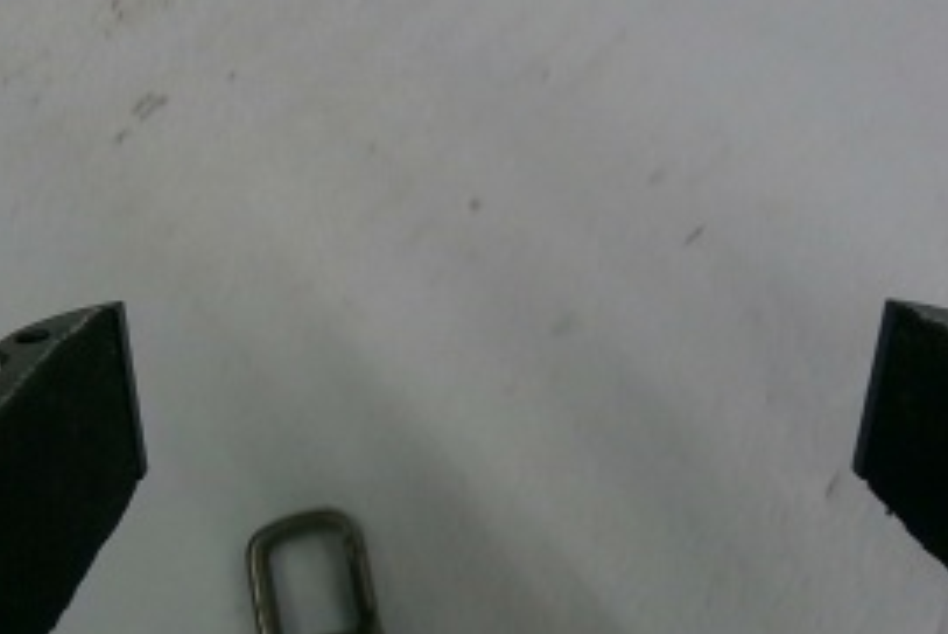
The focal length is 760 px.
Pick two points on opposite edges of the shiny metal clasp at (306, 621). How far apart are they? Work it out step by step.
Physical size ≈ 2.1 cm
Opposite edges: (260, 628), (375, 612)
Size in the image = √((375 - 260)² + (628 - 612)²) = 116 px
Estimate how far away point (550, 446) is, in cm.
14.1
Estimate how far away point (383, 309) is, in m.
0.15
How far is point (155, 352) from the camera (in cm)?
15.8
